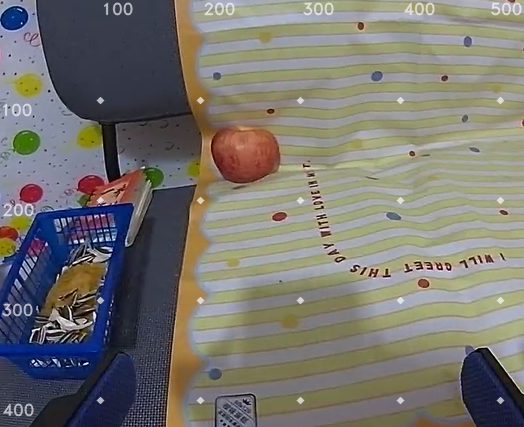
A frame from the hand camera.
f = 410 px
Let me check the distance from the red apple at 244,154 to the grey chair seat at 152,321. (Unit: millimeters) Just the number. 225
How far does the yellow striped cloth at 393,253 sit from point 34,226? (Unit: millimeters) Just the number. 339
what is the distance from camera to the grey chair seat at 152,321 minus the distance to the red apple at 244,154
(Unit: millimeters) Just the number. -140
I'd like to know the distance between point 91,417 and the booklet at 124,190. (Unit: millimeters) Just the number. 409
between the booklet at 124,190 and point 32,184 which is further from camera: point 32,184
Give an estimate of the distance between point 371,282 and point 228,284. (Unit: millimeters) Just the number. 125
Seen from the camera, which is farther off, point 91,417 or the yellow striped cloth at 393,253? yellow striped cloth at 393,253
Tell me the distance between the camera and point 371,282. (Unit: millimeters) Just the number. 334
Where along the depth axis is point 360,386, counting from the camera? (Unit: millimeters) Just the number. 264
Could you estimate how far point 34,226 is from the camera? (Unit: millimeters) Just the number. 363
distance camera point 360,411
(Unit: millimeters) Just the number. 252
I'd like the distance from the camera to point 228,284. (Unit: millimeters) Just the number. 363
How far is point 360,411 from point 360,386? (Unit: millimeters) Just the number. 19
